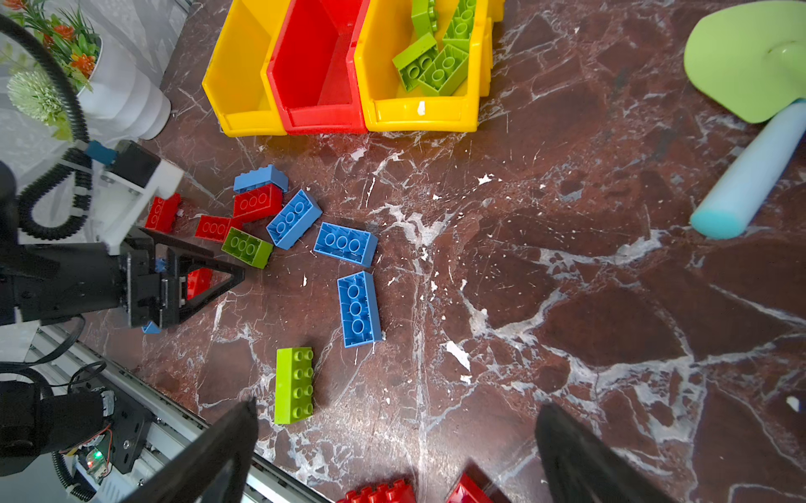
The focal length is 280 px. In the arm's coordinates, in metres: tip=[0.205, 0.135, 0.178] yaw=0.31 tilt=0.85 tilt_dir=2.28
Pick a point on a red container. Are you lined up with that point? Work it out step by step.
Red container: at (318, 65)
Spot straight below the gripper: (468, 372)
Offset right in the image ≈ -0.166 m
Offset up in the image ≈ 0.364 m
Image right, in the arm's axes = (cos(yaw), sin(yaw)) = (cos(0.31), sin(0.31)) = (0.952, 0.305)
Image up, in the arm's axes = (-sin(yaw), cos(yaw)) = (-0.305, 0.952)
Move = offset right * image right + offset up * image up = -0.166 * (0.952, 0.305) + 0.364 * (-0.305, 0.952) = (-0.269, 0.296) m
Target = tip + move = (0.205, 0.135) + (-0.269, 0.296) = (-0.064, 0.431) m
Length of the move = sqrt((-0.269)^2 + 0.296^2) = 0.400 m
Lined up (within 0.02 m)? 0.400 >= 0.02, so no
